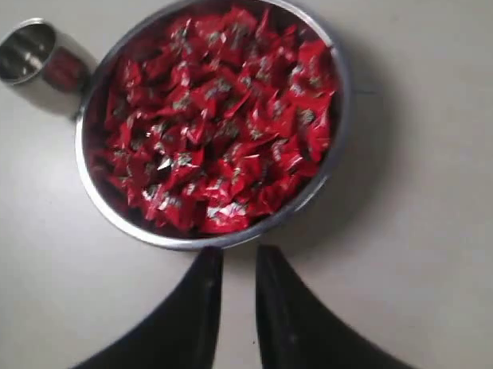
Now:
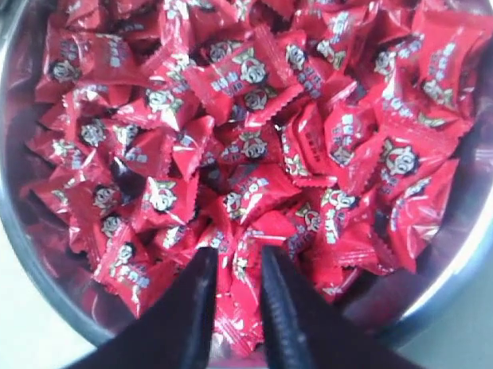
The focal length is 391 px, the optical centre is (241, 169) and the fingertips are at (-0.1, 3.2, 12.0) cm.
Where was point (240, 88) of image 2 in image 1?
[219, 95]
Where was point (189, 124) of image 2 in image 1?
[194, 118]
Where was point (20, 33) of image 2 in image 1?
[91, 103]
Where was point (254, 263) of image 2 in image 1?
[243, 172]
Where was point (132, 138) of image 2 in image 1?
[164, 129]
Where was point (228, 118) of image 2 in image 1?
[216, 115]
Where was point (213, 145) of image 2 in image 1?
[208, 126]
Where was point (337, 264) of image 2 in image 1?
[284, 171]
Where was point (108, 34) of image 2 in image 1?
[145, 87]
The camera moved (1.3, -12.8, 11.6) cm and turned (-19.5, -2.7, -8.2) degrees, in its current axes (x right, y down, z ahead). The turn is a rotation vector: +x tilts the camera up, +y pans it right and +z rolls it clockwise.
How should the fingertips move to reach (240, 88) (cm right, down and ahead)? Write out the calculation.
In image 1: (219, 95)
Lens distortion: small
With the camera's turn undone = (219, 95) rotated by (19.5, 2.7, 8.2) degrees = (259, -60)
Disparity in y = -60 - 88 = -148 px
Pixels from centre = -60 - 169 = -229 px
Depth = (focal length * move down - pixels from centre * move ahead) / disparity = (391 * (-12.8) - (-229) * 11.6) / (-148) = (-5004.8 - (-2656.4)) / (-148) = -2348.4 / (-148) = 15.9 cm
Right of the camera = (x - centre x) * depth / focal length = (240 - 241) * 15.9 / 391 = 0.0 cm
Down from the camera = (y - centre y) * depth / focal length = (88 - 169) * 15.9 / 391 = -3.3 cm
Offset = (right, down, depth) - fingertips = (0.0, -3.3, 15.9) - (-0.1, 3.2, 12.0) = (0.1, -6.5, 3.9) cm
Between the fingers? no
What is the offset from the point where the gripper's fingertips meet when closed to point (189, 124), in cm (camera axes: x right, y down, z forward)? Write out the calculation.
In image 1: (194, 118)
Lens distortion: small
With the camera's turn undone = (194, 118) rotated by (19.5, 2.7, 8.2) degrees = (227, -34)
Disparity in y = -34 - 124 = -158 px
Pixels from centre = -34 - 169 = -203 px
Depth = (focal length * move down - pixels from centre * move ahead) / disparity = (391 * (-12.8) - (-203) * 11.6) / (-158) = (-5004.8 - (-2354.8)) / (-158) = -2650 / (-158) = 16.8 cm
Right of the camera = (x - centre x) * depth / focal length = (189 - 241) * 16.8 / 391 = -2.2 cm
Down from the camera = (y - centre y) * depth / focal length = (124 - 169) * 16.8 / 391 = -1.9 cm
Offset = (right, down, depth) - fingertips = (-2.2, -1.9, 16.8) - (-0.1, 3.2, 12.0) = (-2.1, -5.1, 4.8) cm
Between the fingers? no
